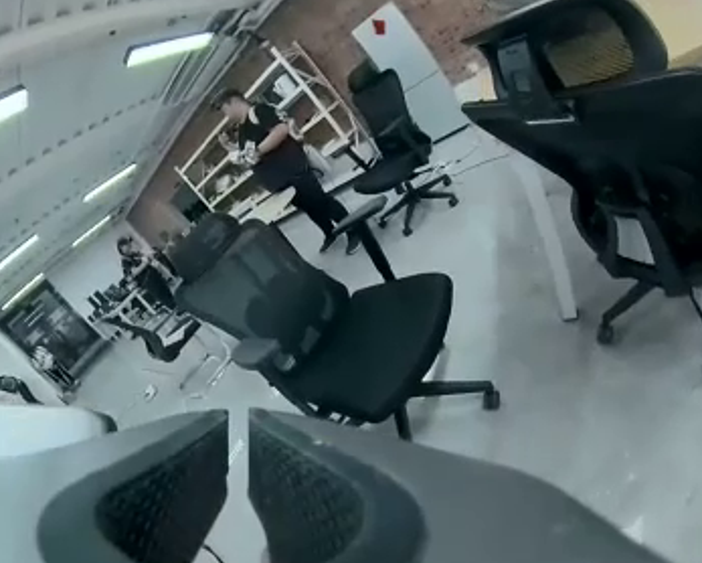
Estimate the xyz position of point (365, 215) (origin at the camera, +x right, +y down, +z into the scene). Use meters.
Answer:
(0.051, -0.213, 1.018)

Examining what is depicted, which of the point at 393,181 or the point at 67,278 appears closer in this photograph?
the point at 393,181

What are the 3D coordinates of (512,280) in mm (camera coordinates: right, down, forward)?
(776, 0, 1502)

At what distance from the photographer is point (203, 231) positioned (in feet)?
3.870

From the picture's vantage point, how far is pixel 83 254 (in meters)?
4.010

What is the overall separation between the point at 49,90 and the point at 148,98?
1.950 meters

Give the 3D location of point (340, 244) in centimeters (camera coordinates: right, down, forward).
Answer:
(-9.0, -36.0, 301.2)

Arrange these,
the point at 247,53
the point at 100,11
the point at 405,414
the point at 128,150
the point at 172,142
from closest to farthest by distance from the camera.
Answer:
the point at 405,414 → the point at 100,11 → the point at 247,53 → the point at 128,150 → the point at 172,142

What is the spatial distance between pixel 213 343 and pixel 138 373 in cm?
151.1

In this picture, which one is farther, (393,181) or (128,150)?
(128,150)

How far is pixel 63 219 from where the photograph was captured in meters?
3.655

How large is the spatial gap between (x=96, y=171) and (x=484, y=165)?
5445mm

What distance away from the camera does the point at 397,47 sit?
9.685 ft

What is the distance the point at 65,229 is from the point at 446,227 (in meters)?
5.736

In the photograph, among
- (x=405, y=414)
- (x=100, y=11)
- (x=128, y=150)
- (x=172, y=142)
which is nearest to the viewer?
(x=405, y=414)

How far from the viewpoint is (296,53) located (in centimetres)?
362.7

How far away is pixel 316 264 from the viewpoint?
294.7 cm

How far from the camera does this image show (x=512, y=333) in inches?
51.02

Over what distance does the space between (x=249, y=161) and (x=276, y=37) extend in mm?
2802

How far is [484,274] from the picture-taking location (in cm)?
164.5

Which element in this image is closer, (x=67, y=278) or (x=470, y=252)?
(x=470, y=252)

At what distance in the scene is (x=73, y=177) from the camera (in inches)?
127.26

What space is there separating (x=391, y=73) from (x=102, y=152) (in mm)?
4306
